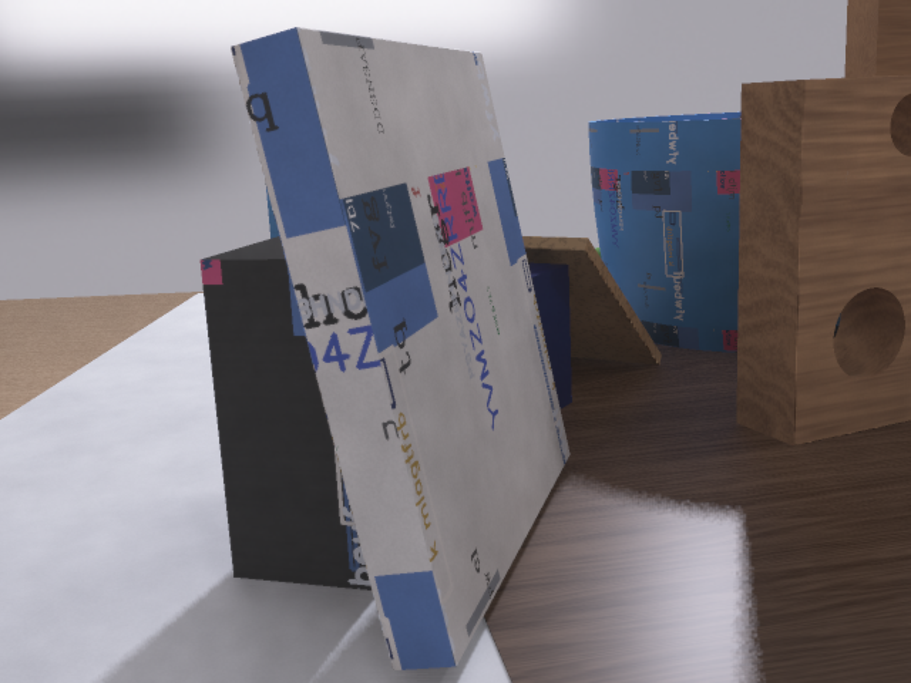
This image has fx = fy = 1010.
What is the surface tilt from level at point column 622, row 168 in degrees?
Roughly 87 deg

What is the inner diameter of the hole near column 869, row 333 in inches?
Roughly 1.7 inches

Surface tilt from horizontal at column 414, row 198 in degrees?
Roughly 79 deg

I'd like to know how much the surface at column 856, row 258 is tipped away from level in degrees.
Roughly 90 deg

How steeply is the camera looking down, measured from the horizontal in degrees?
Roughly 13 deg

